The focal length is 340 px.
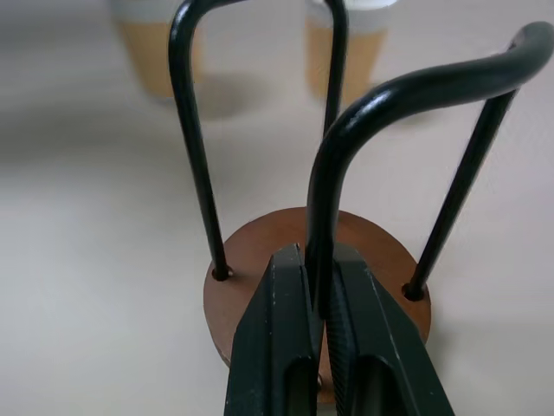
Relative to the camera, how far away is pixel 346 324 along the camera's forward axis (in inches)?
2.54

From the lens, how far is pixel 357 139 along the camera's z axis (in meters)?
0.060

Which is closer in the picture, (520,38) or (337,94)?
(520,38)

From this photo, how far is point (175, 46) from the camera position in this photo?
91 millimetres

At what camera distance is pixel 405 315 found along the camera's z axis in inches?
2.61

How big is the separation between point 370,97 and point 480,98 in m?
0.020

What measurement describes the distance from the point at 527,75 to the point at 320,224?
0.153 feet

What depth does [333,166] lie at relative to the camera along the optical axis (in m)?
0.062

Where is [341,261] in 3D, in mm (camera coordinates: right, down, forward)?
(15, 12, 77)

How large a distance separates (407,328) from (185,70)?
0.278ft

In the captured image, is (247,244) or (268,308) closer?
(268,308)

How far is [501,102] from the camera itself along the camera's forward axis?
84 mm

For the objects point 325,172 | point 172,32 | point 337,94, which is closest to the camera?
point 325,172

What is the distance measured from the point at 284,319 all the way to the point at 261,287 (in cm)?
1.2

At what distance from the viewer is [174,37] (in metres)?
0.091

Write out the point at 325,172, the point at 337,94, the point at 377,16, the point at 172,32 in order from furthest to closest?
the point at 377,16, the point at 337,94, the point at 172,32, the point at 325,172

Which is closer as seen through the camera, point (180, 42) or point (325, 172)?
point (325, 172)

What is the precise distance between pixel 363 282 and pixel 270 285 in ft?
0.064

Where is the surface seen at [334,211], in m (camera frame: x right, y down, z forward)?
(0.012, 0.001, 0.067)

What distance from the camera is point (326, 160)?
2.45 inches

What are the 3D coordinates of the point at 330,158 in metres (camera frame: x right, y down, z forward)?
(0.010, -0.009, 0.062)

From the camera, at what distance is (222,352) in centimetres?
13.3
